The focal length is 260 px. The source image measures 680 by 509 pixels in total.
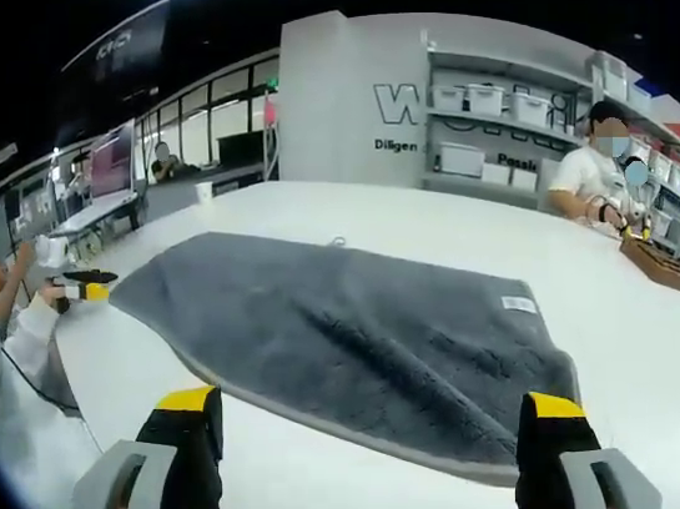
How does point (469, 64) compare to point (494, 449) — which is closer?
point (494, 449)

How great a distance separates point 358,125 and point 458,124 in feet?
3.447

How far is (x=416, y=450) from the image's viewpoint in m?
0.147

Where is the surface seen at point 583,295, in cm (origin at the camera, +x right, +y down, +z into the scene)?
(43.5, 6.3, 31.9)

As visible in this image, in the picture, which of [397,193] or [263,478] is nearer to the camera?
[263,478]

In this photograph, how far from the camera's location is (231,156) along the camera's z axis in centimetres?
377.6

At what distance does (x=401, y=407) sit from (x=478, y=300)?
0.674 ft

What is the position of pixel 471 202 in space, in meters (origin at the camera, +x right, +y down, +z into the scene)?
(0.500, -0.209, 0.919)

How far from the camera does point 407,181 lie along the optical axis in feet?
8.841

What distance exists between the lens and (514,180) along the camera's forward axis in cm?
191.0

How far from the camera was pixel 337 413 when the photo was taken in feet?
0.606

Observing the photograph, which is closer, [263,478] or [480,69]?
[263,478]

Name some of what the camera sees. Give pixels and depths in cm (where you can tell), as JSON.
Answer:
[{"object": "person", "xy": [592, 176]}, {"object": "towel", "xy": [361, 338], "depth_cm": 25.8}, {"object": "wooden box", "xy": [660, 267]}, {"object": "white label", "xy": [518, 303], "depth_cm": 30.4}]

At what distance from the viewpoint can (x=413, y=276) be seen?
38.5cm

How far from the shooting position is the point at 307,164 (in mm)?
2917

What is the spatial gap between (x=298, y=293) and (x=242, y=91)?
14.426 feet

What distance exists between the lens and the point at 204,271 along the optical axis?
0.418 metres

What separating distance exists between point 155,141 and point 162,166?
11.278ft
